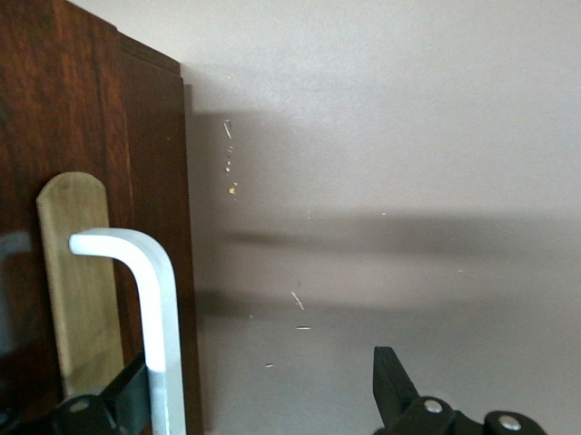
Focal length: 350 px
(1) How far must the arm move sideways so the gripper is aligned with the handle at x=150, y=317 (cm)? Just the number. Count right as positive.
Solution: -4.0
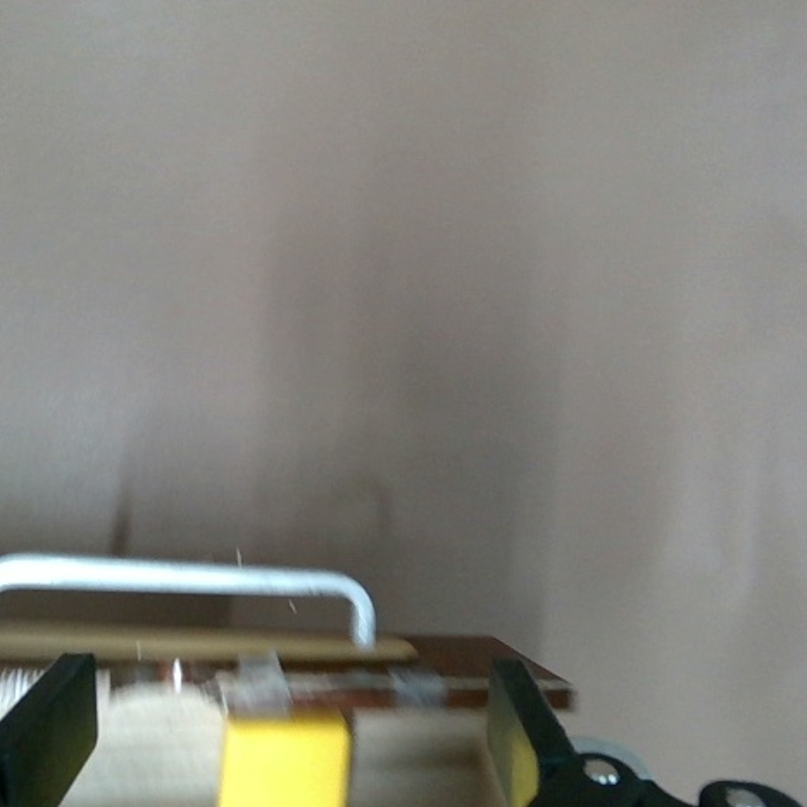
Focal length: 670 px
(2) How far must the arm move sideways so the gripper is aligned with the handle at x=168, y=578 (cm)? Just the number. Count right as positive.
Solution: -7.3
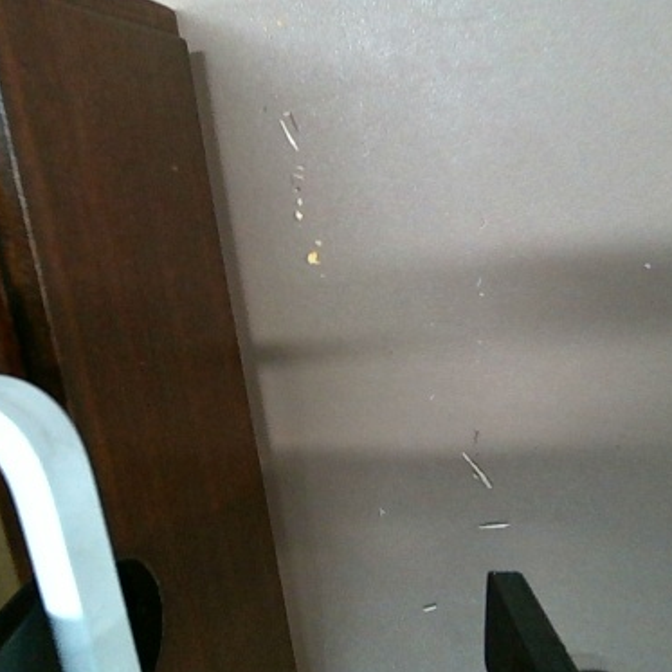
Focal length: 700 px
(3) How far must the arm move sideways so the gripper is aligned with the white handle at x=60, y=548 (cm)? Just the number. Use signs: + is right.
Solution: -3.6
